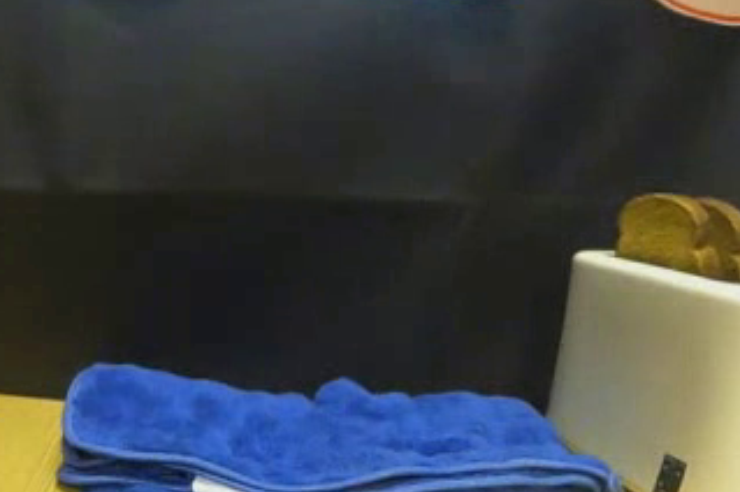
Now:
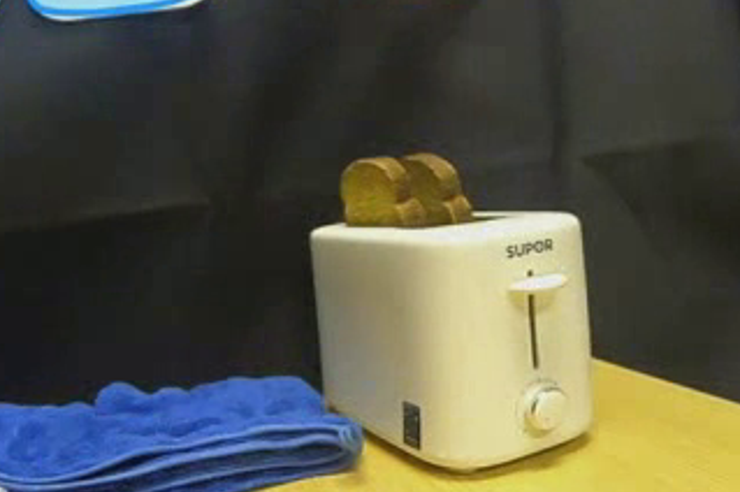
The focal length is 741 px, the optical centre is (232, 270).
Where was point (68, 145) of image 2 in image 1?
[341, 114]
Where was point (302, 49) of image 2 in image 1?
[587, 60]
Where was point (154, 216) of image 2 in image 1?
[415, 207]
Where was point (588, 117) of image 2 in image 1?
out of view
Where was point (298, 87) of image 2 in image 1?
[580, 97]
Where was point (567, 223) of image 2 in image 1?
out of view
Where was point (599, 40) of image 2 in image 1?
out of view
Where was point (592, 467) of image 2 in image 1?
out of view
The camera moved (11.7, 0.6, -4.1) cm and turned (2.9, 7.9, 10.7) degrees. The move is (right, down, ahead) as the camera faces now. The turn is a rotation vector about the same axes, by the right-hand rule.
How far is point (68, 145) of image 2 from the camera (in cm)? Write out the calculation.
In image 1: (341, 114)
Lens distortion: too large to triangulate
Depth by eye ≈ 59.1 cm
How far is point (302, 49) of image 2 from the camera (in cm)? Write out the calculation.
In image 1: (587, 60)
Lens distortion: too large to triangulate
Depth by eye ≈ 62.6 cm
